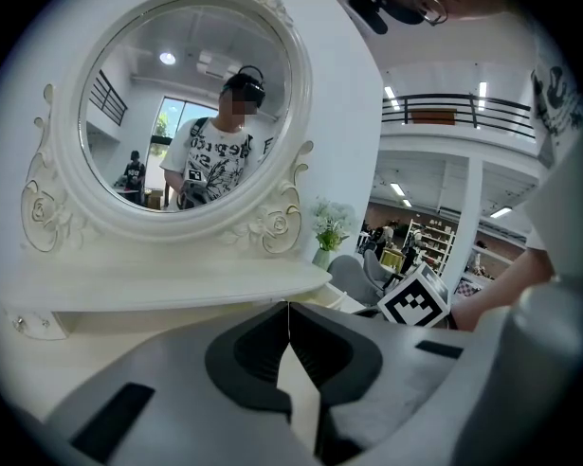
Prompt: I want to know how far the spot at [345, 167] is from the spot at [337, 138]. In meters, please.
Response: approximately 0.121 meters

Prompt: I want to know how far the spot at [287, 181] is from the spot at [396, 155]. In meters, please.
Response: approximately 3.172 meters

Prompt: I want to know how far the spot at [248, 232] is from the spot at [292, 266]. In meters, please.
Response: approximately 0.140 meters

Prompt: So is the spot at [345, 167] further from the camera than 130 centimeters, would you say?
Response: nope

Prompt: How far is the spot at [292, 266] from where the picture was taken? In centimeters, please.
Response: approximately 36.1 centimeters

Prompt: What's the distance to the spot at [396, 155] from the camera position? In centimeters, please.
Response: approximately 226.4 centimeters

